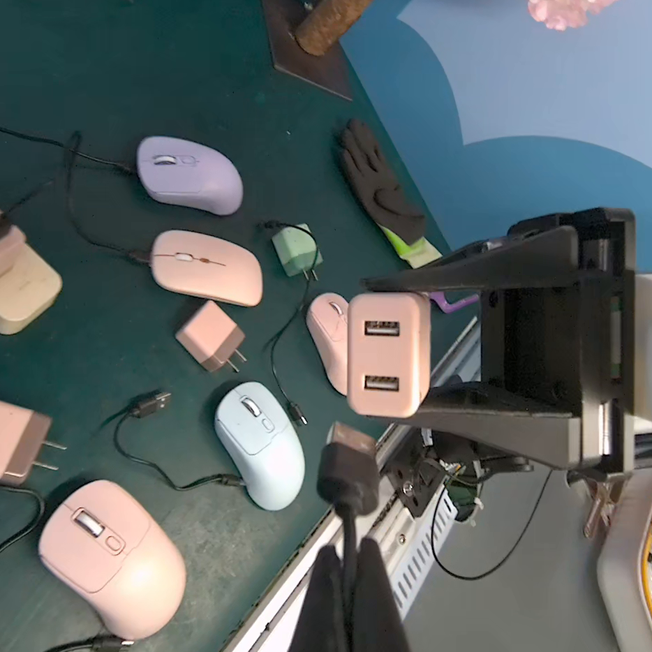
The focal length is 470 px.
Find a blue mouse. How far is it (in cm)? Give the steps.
Position in the image: (254, 428)
Endpoints: (233, 389), (292, 500)
Span in the image = √((292 - 233)² + (500 - 389)²) = 126 px
Actual span ≈ 10.4 cm
Distance = focal length · actual span / span in the image = 470 · 10.4 / 126 = 38.8 cm
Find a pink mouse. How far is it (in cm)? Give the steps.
Position in the image: (105, 548)
Endpoints: (61, 503), (172, 616)
Span in the image = √((172 - 61)² + (616 - 503)²) = 158 px
Actual span ≈ 10.1 cm
Distance = focal length · actual span / span in the image = 470 · 10.1 / 158 = 30.0 cm
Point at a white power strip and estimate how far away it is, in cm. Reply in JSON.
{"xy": [12, 301], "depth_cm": 31.1}
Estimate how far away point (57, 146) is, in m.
0.388
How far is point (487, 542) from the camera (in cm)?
60.4
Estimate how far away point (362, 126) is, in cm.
66.3
